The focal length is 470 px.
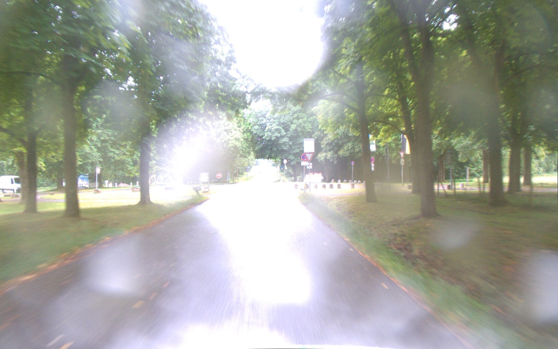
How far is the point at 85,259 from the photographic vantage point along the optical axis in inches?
338

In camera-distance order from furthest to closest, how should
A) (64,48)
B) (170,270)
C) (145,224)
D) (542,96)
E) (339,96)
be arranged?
(339,96)
(542,96)
(145,224)
(64,48)
(170,270)

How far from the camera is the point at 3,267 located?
791cm

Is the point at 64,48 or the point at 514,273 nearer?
the point at 514,273

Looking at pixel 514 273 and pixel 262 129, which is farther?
pixel 262 129

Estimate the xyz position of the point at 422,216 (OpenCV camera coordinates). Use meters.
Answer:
(4.99, 1.53, 16.83)

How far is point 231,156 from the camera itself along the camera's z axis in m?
75.4

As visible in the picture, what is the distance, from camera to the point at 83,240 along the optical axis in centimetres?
1072

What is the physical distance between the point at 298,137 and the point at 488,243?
63681 mm

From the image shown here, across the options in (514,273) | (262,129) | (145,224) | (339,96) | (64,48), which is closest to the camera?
(514,273)

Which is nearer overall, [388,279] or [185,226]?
[388,279]

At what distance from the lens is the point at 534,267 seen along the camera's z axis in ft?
27.5

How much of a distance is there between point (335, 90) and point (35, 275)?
23.5m

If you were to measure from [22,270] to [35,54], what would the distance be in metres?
9.87

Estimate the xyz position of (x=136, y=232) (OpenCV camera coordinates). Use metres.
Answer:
(-4.09, 1.61, 13.02)

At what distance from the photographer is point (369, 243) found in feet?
34.6

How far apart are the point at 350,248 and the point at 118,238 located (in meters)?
5.86

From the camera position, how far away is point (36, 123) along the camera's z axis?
18964 mm

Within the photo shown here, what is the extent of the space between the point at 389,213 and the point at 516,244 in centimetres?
966

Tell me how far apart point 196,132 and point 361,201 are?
1081 centimetres

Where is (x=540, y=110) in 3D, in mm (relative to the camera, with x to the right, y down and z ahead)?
(12476, -2808, 22733)

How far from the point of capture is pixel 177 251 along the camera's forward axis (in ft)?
30.3

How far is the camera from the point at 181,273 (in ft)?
23.3
